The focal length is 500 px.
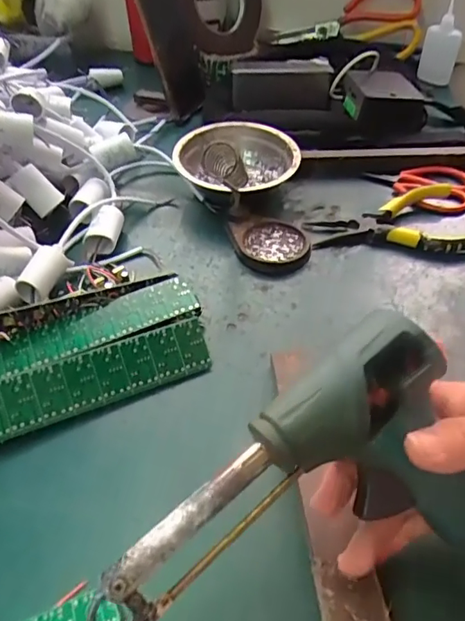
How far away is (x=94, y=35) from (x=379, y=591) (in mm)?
821

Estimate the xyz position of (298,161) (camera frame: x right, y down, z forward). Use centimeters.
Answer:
(6.4, -14.6, 48.5)

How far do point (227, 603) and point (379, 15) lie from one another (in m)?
0.621

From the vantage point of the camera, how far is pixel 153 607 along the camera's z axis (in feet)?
0.656

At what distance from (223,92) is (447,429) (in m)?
0.506

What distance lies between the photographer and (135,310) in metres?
0.371

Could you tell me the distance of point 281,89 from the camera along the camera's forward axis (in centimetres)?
59.1

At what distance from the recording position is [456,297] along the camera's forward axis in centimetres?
41.1

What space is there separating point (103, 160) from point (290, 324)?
0.853 feet

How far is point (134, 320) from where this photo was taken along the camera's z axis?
0.366 metres

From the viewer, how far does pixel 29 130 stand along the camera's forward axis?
1.452 ft

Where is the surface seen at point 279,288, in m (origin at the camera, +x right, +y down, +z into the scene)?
(0.041, -0.019, 0.428)

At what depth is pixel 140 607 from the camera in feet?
0.650

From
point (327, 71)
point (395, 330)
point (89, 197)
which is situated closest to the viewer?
point (395, 330)

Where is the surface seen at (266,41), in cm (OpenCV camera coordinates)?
(4.6, -35.7, 65.9)

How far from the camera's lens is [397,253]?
448 mm

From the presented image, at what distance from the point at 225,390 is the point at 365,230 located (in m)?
0.208

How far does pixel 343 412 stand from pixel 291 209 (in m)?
0.327

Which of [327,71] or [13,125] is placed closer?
[13,125]

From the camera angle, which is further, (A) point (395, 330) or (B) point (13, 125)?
(B) point (13, 125)

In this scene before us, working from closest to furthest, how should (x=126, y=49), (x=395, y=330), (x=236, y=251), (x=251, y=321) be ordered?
(x=395, y=330) < (x=251, y=321) < (x=236, y=251) < (x=126, y=49)

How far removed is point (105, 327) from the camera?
36.2 centimetres

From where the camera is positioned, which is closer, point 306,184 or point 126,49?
point 306,184
